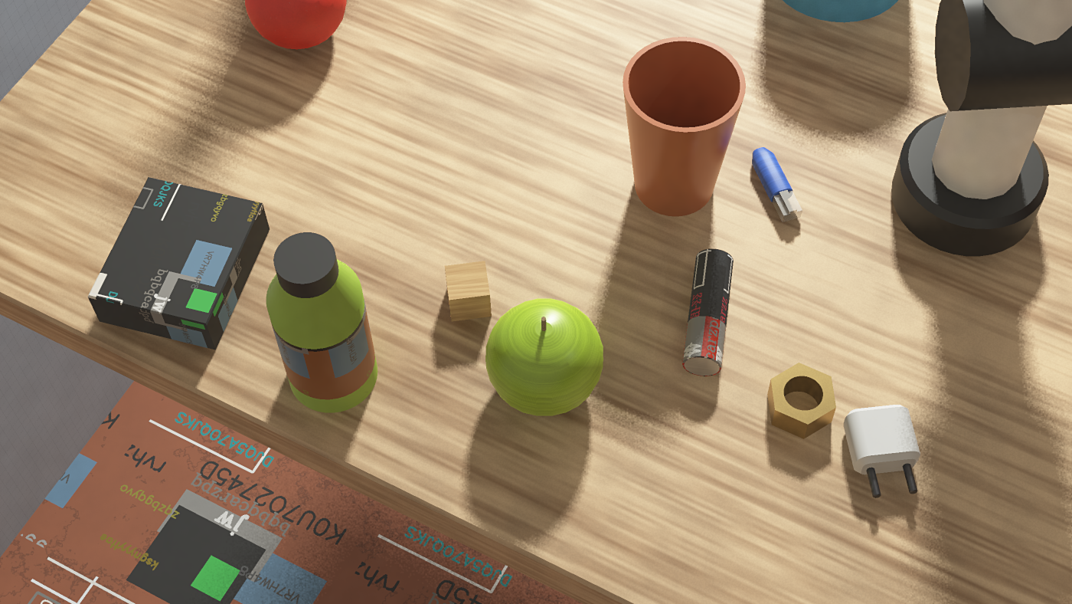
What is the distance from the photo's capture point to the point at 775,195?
911 mm

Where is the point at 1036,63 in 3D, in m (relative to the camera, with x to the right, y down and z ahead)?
(0.245, -0.117, 0.776)

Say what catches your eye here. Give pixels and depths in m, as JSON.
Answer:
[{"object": "cup", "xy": [680, 100], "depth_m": 0.901}, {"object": "nut", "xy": [807, 385], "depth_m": 0.846}]

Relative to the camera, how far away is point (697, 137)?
0.839 meters

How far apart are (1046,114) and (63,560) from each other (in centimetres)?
120.2

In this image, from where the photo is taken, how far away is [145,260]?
871 mm

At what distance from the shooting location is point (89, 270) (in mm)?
901

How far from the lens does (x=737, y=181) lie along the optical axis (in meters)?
0.928

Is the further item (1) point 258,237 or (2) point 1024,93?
(1) point 258,237

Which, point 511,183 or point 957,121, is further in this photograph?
point 511,183

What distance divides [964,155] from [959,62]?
0.075 m

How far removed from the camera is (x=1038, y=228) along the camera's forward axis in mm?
907

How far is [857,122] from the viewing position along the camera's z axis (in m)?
0.950

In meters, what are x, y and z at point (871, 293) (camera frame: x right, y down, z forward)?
(0.187, -0.005, 0.886)

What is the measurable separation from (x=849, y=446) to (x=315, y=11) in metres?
0.404

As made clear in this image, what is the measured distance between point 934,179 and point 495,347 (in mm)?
268

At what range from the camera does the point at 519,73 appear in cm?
97.4

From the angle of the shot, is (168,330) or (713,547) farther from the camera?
(168,330)
